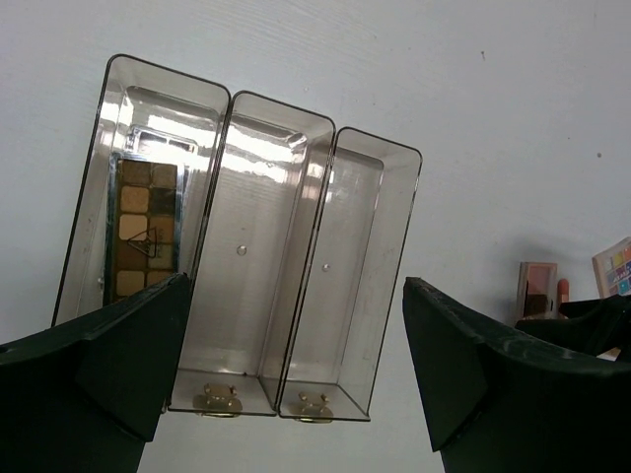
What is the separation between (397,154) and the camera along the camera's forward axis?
0.332m

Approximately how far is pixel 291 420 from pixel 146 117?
294 mm

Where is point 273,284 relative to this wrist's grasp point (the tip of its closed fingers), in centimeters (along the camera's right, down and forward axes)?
(-2.5, 2.2, 19.5)

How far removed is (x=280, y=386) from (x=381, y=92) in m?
0.278

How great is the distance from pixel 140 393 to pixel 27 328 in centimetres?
24.2

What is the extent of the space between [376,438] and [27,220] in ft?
1.209

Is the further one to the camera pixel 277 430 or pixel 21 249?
pixel 277 430

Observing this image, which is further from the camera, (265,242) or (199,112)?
(265,242)

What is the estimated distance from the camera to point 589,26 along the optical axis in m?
0.445

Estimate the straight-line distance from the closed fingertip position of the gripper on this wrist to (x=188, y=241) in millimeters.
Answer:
191

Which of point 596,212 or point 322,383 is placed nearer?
point 322,383

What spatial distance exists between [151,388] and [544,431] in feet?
0.335

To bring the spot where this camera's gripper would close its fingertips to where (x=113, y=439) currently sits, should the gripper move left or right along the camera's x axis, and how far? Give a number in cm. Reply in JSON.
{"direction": "left", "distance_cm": 4.2}

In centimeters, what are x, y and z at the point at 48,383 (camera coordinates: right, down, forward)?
(-4.8, 2.6, 7.1)

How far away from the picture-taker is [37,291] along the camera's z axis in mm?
287

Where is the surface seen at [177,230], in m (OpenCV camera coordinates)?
(-0.100, -0.008, 0.298)

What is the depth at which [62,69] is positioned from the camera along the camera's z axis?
28.1 cm

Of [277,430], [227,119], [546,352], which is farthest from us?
[277,430]

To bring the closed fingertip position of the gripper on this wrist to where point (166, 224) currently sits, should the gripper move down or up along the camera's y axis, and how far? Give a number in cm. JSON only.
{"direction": "up", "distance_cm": 2.9}

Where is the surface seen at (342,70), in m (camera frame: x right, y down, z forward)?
(0.032, -0.155, 0.352)

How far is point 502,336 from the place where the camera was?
0.087 m

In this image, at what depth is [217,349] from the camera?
334mm

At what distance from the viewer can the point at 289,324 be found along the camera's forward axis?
1.089 feet

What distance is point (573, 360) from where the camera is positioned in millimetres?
70

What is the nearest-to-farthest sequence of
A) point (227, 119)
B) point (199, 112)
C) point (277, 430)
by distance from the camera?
1. point (227, 119)
2. point (199, 112)
3. point (277, 430)

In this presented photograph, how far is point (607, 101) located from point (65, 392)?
1.970 ft

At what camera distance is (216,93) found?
0.273 m
